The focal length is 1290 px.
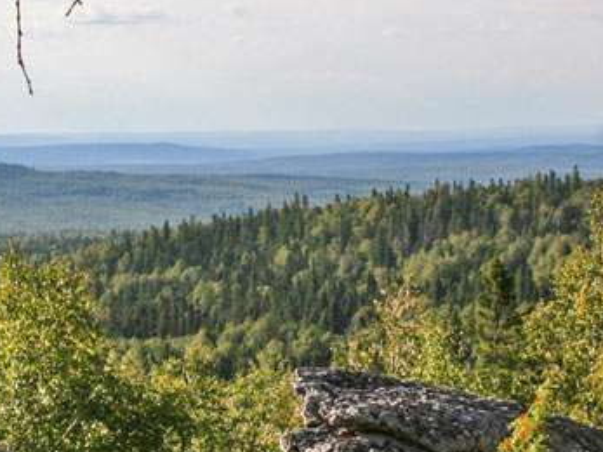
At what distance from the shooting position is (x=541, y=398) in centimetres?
2056

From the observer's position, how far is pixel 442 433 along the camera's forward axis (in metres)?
23.4

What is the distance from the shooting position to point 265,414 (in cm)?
5336

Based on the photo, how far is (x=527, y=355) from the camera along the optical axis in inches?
2368

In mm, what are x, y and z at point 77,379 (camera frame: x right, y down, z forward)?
(-5179, 3535, 29996)

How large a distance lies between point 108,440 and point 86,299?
5.70m

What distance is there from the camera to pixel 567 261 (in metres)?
58.4

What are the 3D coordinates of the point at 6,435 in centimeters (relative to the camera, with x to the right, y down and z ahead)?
(-656, 463, 2887)

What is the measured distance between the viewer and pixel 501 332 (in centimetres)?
7343

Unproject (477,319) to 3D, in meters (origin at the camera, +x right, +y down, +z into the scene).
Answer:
(10.28, 5.41, 76.14)

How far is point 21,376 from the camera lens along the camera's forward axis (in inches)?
1167

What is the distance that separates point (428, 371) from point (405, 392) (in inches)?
1000

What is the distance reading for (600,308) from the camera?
168ft

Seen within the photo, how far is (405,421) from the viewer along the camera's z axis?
2354cm
